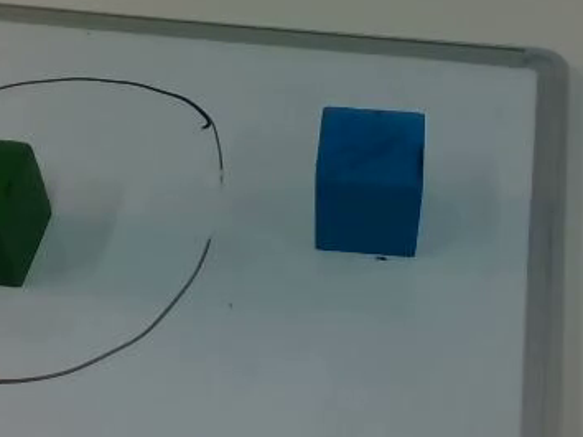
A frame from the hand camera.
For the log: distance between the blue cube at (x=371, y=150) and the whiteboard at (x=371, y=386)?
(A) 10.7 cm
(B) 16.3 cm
A
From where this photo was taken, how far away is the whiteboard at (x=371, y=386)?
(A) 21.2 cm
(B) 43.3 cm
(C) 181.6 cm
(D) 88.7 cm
B
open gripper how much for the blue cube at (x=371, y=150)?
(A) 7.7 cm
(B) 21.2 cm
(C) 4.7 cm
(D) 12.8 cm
C
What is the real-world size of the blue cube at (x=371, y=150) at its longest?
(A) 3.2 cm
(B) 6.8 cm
B
